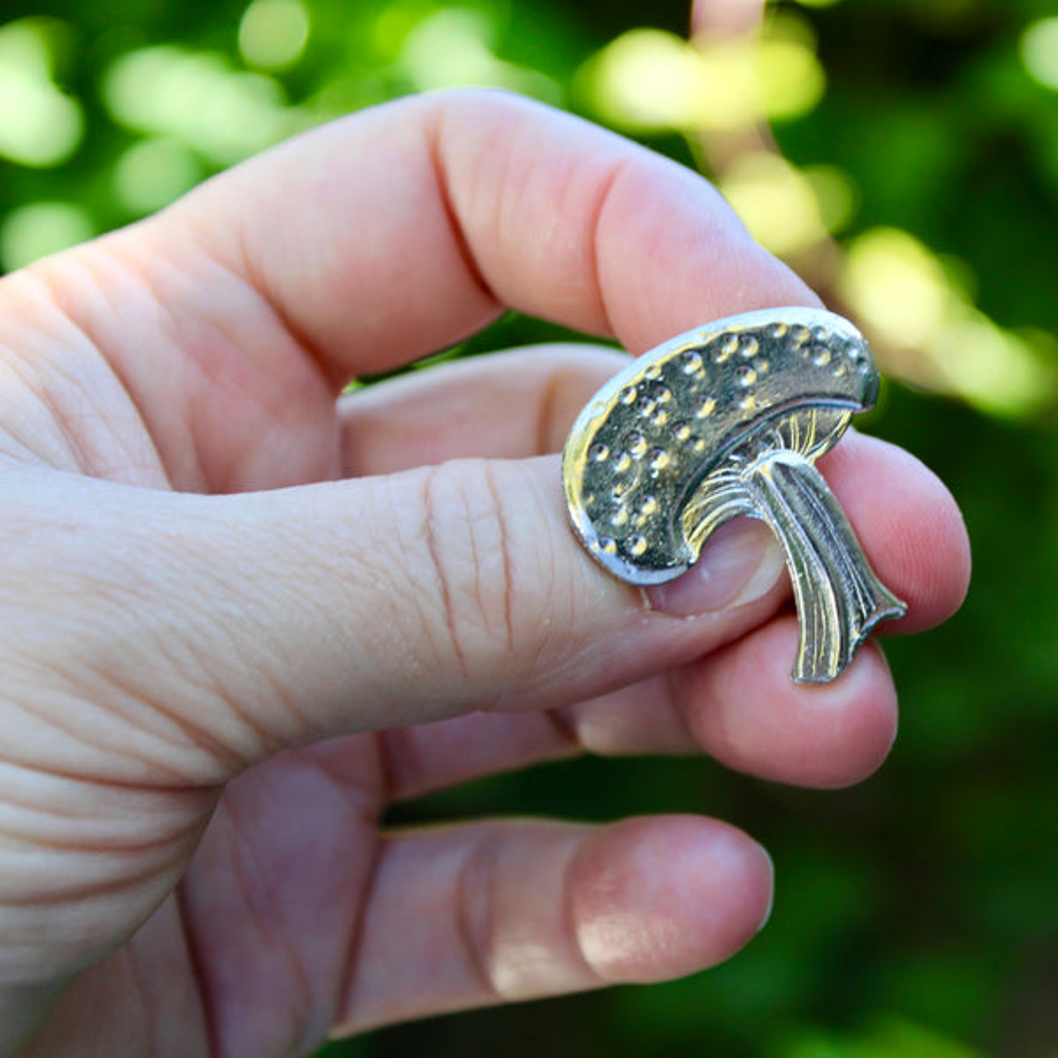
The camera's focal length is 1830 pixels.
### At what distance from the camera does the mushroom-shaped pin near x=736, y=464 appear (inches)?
It's about 6.2 inches away.

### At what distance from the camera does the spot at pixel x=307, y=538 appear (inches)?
It's about 5.7 inches away.

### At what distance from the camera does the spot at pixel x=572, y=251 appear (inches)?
It's about 7.4 inches away.

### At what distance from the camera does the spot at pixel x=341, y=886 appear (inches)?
It's about 7.7 inches away.

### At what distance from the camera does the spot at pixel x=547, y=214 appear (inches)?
It's about 7.4 inches away.

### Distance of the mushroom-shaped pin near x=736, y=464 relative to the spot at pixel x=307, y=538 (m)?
Roughly 0.038 meters.

